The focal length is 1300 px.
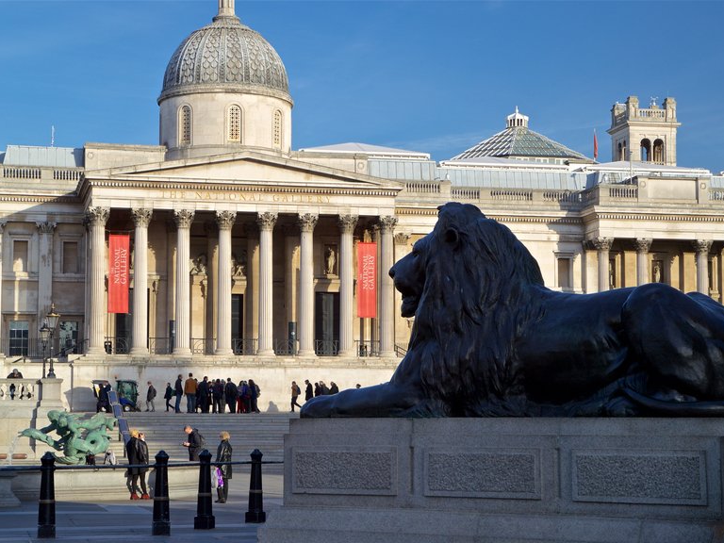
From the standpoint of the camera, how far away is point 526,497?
9627 mm

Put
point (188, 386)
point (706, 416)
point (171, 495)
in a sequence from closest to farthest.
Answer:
1. point (706, 416)
2. point (171, 495)
3. point (188, 386)

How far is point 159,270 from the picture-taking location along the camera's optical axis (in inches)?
2197

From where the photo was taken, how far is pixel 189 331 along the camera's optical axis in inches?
2053

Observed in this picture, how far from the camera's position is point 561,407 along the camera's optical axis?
10018 millimetres

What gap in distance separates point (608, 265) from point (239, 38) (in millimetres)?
19741

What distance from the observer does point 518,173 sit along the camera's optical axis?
6616cm

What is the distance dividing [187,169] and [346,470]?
141 feet

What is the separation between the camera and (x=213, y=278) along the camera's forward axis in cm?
5617

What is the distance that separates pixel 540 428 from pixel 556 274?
168 feet

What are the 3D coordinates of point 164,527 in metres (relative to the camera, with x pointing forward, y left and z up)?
(14.76, 2.26, -2.93)

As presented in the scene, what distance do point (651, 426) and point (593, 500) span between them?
677mm

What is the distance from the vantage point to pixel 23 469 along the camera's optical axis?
18.2m

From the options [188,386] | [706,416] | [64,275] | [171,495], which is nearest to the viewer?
[706,416]

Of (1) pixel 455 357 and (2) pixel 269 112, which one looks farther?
(2) pixel 269 112

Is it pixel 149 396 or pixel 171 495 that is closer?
pixel 171 495

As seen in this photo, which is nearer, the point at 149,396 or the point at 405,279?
the point at 405,279

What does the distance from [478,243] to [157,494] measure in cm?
618

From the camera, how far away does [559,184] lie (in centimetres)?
6596

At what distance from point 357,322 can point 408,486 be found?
4685 cm

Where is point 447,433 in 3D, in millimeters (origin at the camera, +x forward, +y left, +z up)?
(10012, -658, -1247)

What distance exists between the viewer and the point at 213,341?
55.1 meters

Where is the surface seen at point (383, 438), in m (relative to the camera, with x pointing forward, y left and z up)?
(10.25, -0.17, -1.32)
